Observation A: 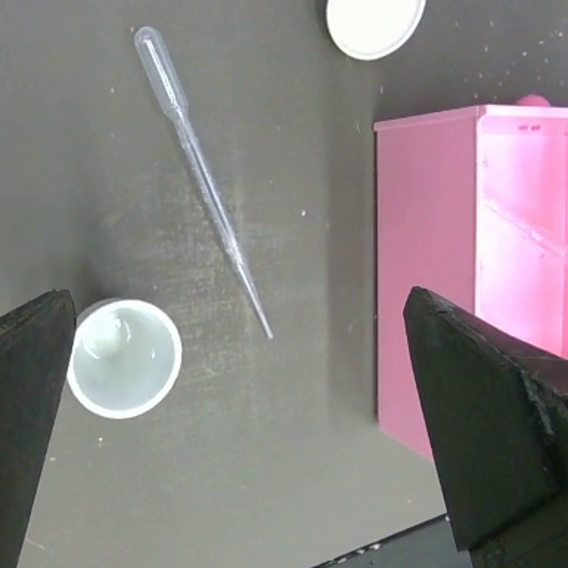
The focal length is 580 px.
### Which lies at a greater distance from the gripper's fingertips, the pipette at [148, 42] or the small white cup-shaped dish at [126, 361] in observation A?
the pipette

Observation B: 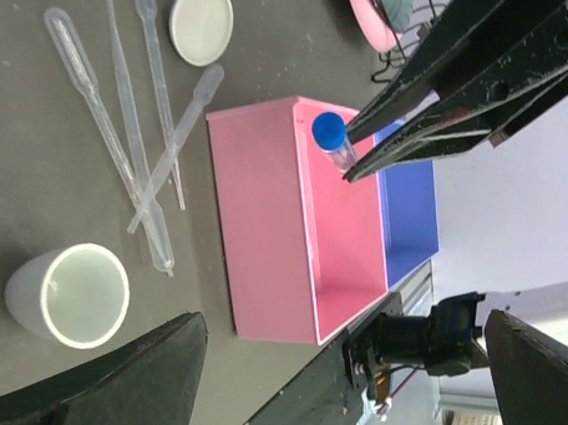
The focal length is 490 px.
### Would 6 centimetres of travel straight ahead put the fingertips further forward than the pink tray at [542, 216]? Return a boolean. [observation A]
false

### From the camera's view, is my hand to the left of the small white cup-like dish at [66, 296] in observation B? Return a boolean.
false

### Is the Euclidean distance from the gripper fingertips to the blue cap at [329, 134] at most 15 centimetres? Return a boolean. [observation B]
true

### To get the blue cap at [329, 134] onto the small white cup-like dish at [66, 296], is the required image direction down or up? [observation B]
down

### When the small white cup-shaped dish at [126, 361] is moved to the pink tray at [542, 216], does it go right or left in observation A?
right

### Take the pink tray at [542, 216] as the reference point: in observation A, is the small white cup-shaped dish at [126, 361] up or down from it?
down

